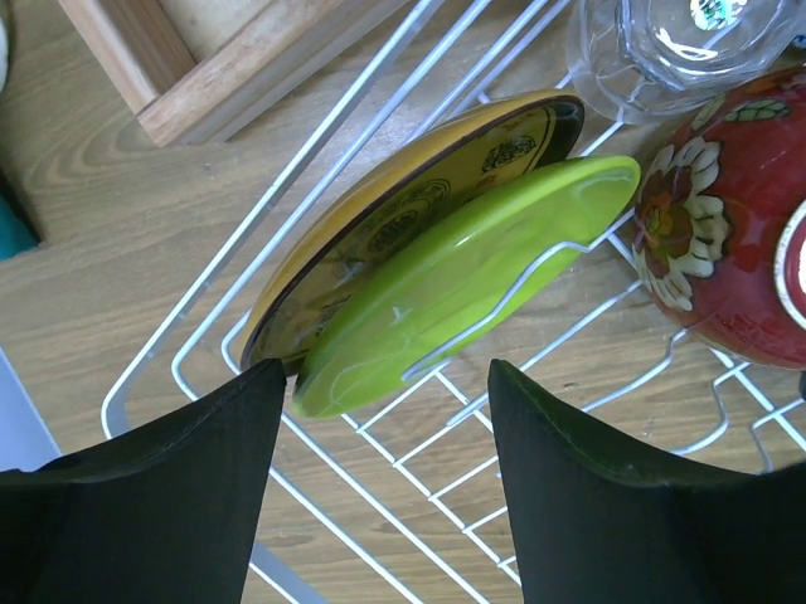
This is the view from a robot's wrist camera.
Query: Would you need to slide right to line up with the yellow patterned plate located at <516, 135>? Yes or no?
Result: yes
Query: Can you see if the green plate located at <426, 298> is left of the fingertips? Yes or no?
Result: no
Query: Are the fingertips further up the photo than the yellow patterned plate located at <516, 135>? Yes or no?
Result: no
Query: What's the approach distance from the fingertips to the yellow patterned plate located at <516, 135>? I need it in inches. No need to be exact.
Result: 2 in
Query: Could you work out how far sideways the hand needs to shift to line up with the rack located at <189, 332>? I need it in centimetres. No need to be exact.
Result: 13 cm to the left
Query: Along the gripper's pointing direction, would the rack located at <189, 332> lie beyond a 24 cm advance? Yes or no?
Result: no
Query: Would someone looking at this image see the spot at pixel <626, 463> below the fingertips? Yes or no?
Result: yes
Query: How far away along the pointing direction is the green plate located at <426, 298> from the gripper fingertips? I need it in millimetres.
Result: 8 mm
